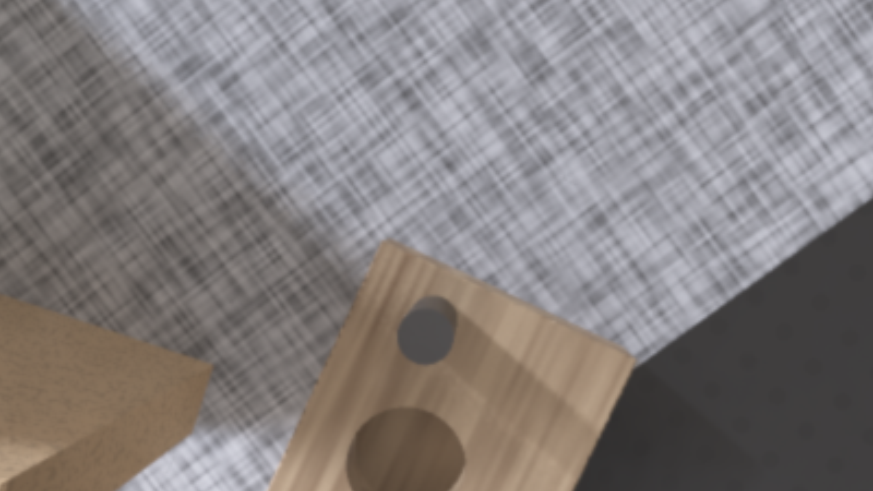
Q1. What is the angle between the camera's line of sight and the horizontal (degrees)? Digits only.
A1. 86

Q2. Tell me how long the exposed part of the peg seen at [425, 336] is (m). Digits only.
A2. 0.031

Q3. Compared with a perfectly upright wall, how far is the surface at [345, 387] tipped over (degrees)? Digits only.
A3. 90

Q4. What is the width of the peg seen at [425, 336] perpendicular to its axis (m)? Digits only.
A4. 0.013

